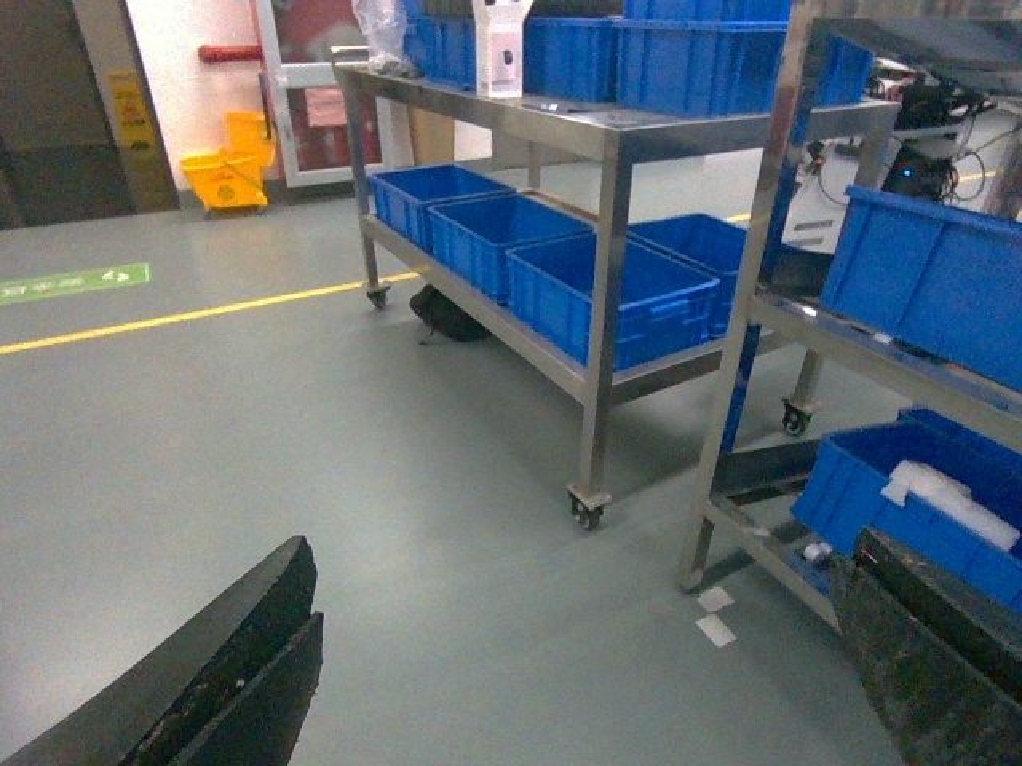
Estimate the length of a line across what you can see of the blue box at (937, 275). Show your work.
Physical size ≈ 17.6 cm
Opposite edges: (920, 346), (955, 209)
Size in the image = √((955 − 920)² + (346 − 209)²) = 141 px
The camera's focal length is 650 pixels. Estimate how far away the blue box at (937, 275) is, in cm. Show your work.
Distance from the camera = focal length × physical size / size in the image = 650 × 17.6 / 141 = 81.1 cm
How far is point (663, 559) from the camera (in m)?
1.457
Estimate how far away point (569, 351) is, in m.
1.464
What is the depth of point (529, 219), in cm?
204.1
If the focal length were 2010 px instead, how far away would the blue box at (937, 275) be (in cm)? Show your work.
Distance from the camera = focal length × physical size / size in the image = 2010 × 17.6 / 141 = 250.9 cm
